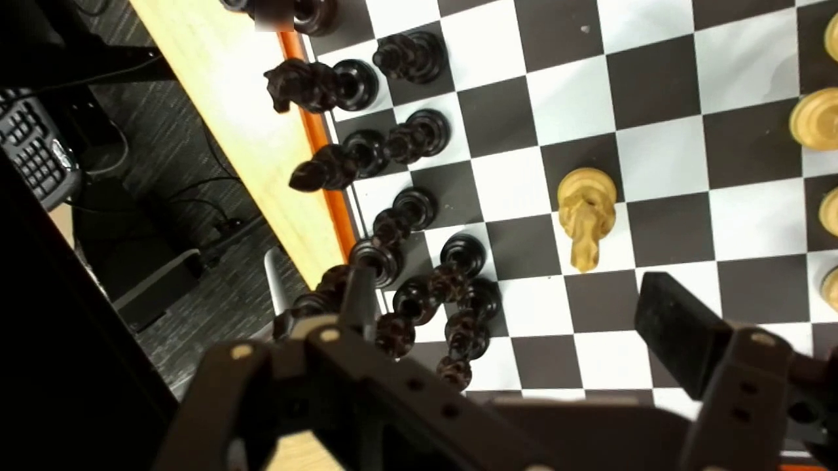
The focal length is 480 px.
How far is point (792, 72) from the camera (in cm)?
22.0
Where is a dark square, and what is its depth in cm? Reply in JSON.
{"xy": [653, 76], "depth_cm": 23.9}
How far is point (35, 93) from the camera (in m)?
0.745
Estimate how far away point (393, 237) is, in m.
0.251
